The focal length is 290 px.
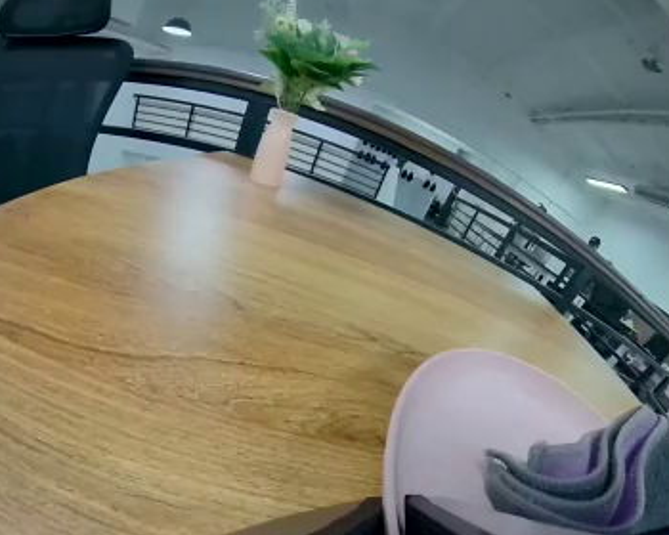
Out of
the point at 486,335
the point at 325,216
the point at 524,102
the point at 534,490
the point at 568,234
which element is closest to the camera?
the point at 534,490

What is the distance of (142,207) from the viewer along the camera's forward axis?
0.295 m

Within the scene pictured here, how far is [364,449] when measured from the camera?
0.389 ft

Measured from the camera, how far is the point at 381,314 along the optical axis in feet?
0.823

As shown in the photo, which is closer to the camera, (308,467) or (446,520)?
(446,520)

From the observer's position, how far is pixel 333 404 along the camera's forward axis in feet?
0.463

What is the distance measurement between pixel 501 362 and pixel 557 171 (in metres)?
6.430

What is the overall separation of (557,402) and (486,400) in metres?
0.073

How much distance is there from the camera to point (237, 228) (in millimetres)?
316

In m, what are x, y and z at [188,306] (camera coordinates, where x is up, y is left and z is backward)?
(-0.021, 0.093, -0.177)

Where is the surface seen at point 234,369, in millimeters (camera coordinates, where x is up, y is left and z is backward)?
(-51, 54, -143)

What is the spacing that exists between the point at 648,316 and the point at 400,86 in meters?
5.308

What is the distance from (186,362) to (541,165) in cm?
643.4

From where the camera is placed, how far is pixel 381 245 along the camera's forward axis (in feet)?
1.508

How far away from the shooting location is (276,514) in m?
0.082

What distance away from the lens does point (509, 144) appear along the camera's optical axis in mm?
4818

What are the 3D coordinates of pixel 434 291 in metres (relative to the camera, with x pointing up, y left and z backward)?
(-0.028, -0.131, -0.364)

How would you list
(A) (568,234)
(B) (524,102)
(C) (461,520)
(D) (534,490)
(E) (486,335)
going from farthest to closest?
(B) (524,102), (A) (568,234), (E) (486,335), (D) (534,490), (C) (461,520)

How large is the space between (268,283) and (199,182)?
0.946 ft

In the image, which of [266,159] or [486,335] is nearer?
[486,335]

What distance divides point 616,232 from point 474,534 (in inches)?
265.85

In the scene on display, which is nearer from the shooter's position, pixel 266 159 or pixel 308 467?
pixel 308 467

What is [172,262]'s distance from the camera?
21.8 centimetres
